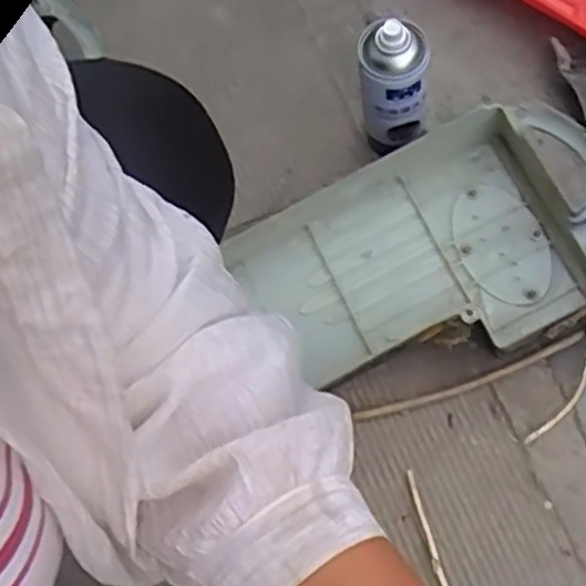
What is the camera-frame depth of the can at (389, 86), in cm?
73.4
